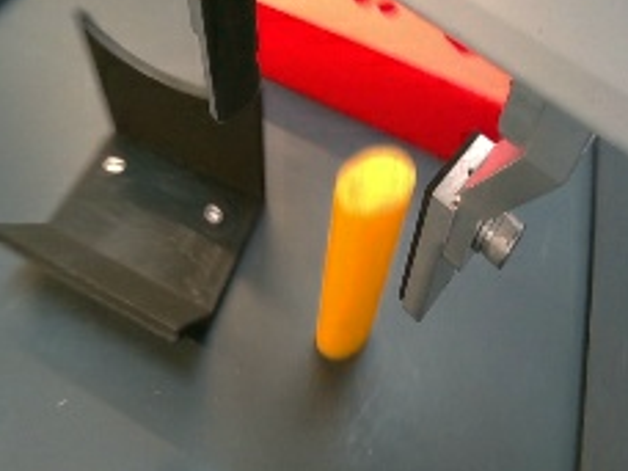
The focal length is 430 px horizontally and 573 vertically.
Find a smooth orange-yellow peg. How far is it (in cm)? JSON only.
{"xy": [373, 194], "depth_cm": 16.8}
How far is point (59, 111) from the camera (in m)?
0.322
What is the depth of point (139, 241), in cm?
26.7
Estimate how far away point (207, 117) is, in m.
0.257
